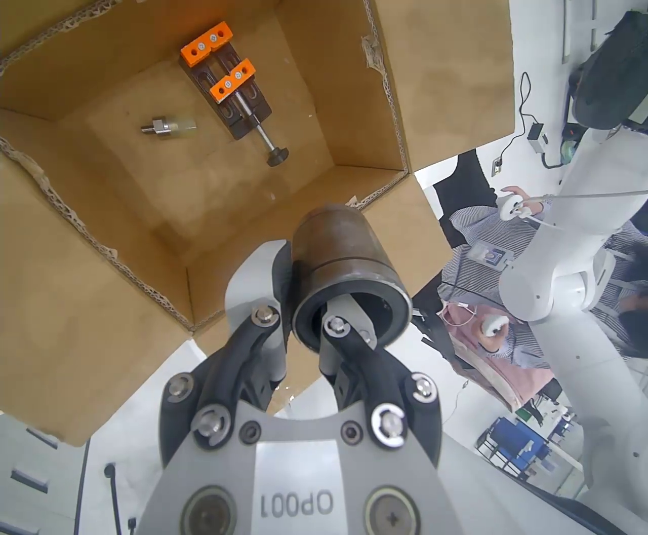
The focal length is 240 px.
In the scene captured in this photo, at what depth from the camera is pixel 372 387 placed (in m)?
0.07

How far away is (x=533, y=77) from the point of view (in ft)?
5.18

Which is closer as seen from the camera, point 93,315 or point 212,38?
point 93,315

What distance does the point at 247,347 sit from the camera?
8.2 cm

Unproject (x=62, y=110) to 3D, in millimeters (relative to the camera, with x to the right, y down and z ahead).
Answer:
(-243, -151, 215)

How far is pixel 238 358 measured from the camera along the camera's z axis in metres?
0.08

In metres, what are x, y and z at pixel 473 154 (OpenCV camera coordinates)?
(0.539, -0.353, 0.761)

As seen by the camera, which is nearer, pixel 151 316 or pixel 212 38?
pixel 151 316

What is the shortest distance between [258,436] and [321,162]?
39.5cm

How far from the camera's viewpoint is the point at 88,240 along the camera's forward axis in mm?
167

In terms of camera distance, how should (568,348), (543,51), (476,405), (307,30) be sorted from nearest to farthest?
(307,30) < (568,348) < (543,51) < (476,405)

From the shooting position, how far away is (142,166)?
0.946ft

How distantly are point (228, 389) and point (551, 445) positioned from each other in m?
6.06

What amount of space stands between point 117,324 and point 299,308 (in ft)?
0.55

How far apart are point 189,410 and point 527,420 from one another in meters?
6.09

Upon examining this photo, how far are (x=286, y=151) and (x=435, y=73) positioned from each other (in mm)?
191

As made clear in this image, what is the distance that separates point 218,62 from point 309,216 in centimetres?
26.0

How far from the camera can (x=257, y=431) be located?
0.06 metres

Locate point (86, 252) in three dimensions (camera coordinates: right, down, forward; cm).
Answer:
(-15.7, -0.8, 16.4)

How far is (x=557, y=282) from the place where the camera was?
348 mm

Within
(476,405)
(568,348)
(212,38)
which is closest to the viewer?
(212,38)

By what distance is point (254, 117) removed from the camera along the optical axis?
0.30 meters

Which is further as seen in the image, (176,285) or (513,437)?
(513,437)
